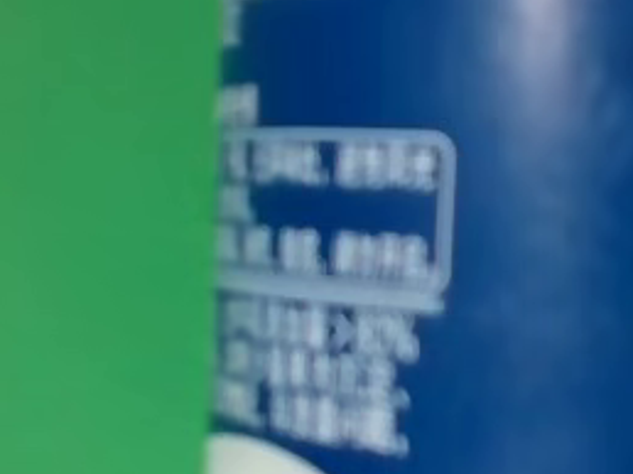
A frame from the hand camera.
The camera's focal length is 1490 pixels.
How far does the camera sit from the spot at column 420, row 364? Measure in centimeters. Reply in plain English.
=> Roughly 7.7 centimeters.
How far off is the spot at column 516, row 470 from the spot at column 462, row 278? Measure in centimeters. Reply in plain English.
=> 1.0 centimeters
How far does the spot at column 590, row 421 sit from the spot at column 315, row 261? Measure in centimeters. Reply in plain English.
=> I'd say 1.7 centimeters.
What's the distance to the spot at column 300, row 462 from the camera position? Measure in centimeters. Reply in plain English.
=> Depth: 8.1 centimeters.
